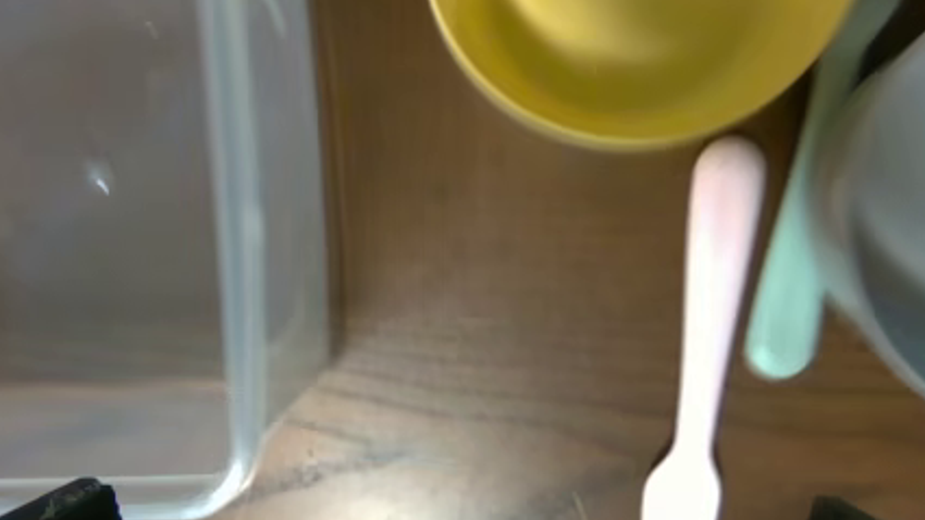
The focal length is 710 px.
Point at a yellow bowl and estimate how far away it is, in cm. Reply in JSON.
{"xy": [645, 9], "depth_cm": 23.0}
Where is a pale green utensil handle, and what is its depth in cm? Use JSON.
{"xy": [795, 292], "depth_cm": 22.5}
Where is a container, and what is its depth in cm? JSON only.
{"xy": [20, 227], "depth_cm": 26.9}
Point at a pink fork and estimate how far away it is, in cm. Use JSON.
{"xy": [699, 379], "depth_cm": 23.4}
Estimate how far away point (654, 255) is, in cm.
23.9
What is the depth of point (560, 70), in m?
0.23
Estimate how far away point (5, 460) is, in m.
0.28
